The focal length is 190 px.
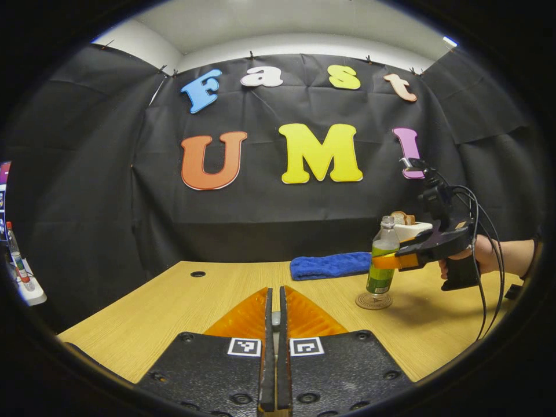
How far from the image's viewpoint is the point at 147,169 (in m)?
0.683

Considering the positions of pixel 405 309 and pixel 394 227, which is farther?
pixel 394 227

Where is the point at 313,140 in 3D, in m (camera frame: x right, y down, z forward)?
(0.144, -0.316, 0.701)

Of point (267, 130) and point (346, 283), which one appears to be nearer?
point (346, 283)

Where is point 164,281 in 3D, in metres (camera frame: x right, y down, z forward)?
(-0.351, 0.255, 0.455)

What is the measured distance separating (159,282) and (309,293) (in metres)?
0.445

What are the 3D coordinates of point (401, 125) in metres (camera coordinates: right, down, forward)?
(0.597, -0.457, 0.665)

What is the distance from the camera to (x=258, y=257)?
68.8cm

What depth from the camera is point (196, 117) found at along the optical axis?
744 millimetres

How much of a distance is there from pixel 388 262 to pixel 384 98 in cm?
96.0

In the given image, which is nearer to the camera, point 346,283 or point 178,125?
point 346,283

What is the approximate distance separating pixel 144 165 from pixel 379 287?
3.278 feet

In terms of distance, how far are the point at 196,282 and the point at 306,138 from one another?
0.720 m

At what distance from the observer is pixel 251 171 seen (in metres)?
0.710

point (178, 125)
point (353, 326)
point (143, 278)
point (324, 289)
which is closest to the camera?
point (353, 326)

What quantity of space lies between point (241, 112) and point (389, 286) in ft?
2.985

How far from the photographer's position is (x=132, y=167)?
663 millimetres

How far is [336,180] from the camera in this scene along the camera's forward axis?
0.691 m

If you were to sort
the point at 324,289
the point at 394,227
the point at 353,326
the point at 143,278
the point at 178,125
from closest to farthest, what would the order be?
the point at 353,326 → the point at 324,289 → the point at 394,227 → the point at 143,278 → the point at 178,125

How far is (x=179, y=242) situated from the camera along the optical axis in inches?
27.41

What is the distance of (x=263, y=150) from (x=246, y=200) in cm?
24.4

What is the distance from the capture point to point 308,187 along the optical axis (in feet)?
2.281

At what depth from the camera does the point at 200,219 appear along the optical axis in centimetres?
68.3
